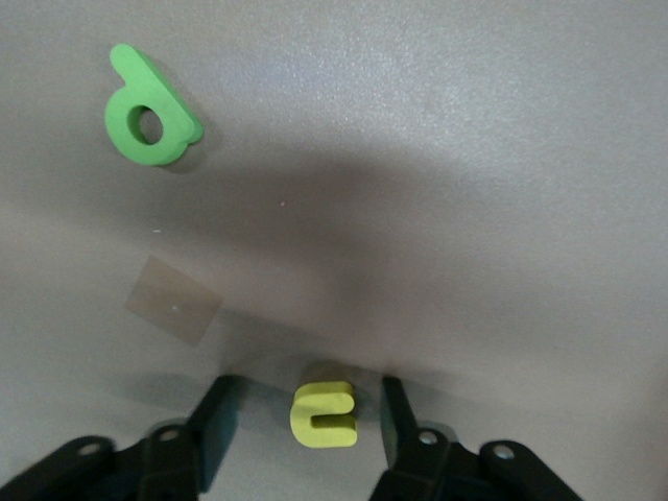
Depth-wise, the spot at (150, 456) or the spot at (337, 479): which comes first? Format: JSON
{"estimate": "spot at (150, 456)"}
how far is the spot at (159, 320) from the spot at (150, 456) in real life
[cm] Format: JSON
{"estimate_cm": 5.3}
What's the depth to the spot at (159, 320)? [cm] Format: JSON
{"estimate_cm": 14.7}
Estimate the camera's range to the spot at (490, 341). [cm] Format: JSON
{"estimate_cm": 14.6}
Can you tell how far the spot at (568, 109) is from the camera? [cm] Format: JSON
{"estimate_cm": 12.5}
